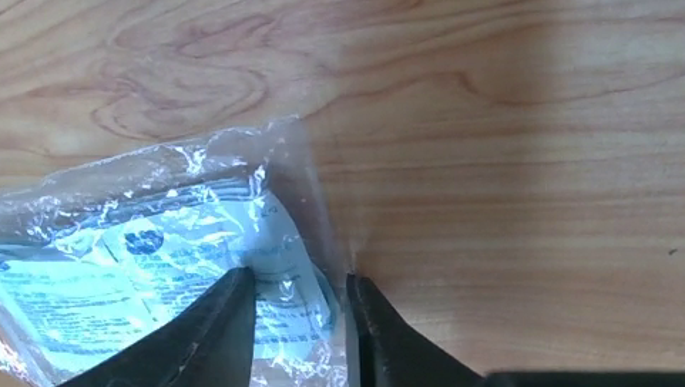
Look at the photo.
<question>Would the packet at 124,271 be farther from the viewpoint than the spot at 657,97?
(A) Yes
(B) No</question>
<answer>(A)</answer>
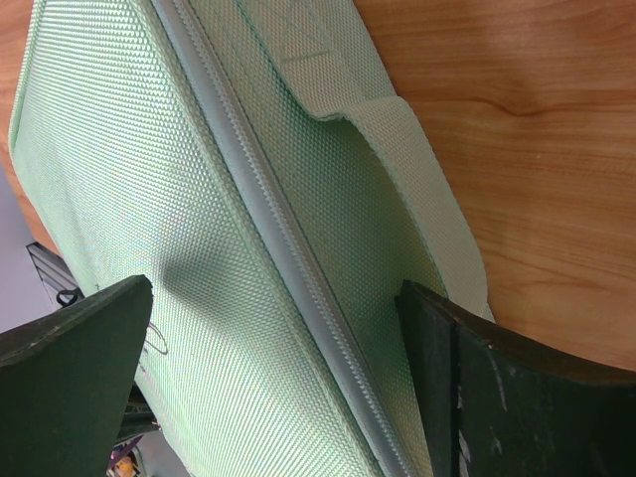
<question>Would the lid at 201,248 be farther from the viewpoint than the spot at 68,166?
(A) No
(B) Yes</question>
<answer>(A)</answer>
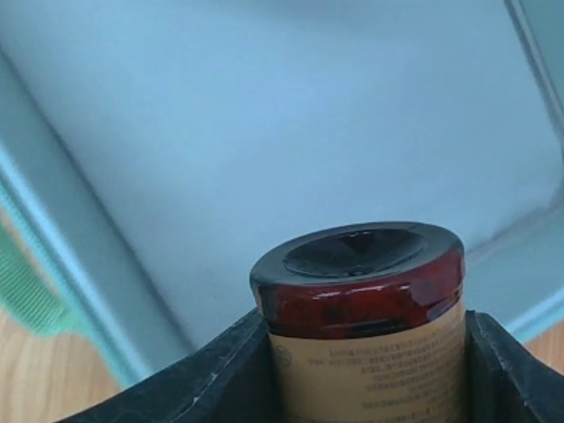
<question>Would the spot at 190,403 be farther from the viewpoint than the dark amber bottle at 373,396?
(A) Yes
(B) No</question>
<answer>(B)</answer>
